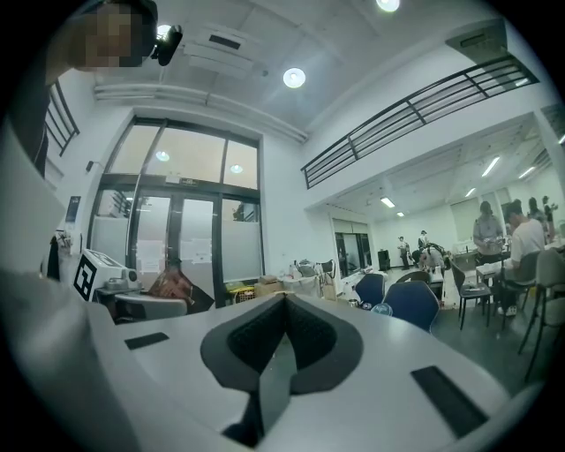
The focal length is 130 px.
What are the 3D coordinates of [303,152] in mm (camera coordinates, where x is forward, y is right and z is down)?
(4351, 669, -2653)

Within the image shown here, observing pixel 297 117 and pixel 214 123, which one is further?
pixel 297 117

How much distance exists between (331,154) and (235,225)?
3095 millimetres

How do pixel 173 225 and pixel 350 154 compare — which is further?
pixel 350 154

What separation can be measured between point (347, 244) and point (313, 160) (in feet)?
12.533

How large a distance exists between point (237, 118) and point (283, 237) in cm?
378.1

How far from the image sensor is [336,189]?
2993mm

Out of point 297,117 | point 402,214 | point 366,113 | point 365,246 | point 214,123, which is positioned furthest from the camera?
point 365,246

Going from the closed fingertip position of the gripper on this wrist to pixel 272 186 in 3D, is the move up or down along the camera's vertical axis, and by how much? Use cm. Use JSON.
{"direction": "up", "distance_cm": 109.3}

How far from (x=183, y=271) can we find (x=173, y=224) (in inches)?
37.04

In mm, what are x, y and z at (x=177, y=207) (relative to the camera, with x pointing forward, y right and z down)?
(2298, -2207, -392)

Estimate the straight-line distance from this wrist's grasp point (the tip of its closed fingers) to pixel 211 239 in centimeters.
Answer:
292.7

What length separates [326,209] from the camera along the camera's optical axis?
14.607ft

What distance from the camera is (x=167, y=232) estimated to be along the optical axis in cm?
210.2

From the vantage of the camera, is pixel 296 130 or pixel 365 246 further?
pixel 365 246

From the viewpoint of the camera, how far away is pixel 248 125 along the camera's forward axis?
3.421m

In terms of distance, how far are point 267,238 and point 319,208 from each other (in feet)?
6.958

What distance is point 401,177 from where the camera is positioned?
2589mm

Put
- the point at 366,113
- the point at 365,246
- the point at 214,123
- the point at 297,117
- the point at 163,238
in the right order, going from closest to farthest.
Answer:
the point at 163,238 < the point at 366,113 < the point at 214,123 < the point at 297,117 < the point at 365,246

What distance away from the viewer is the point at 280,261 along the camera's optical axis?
3071 mm

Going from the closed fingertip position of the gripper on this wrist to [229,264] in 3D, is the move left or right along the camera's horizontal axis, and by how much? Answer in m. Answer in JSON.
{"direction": "left", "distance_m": 1.203}

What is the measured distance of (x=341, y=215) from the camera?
16.453 feet

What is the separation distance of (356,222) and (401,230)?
249.7cm

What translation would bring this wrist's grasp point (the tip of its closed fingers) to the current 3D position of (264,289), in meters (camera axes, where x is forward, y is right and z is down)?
(2.346, -0.383, 1.162)

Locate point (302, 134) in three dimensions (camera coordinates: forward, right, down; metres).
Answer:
(4.139, 0.633, -3.260)

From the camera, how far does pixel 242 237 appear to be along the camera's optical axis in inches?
119.55

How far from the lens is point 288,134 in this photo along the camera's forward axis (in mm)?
4074
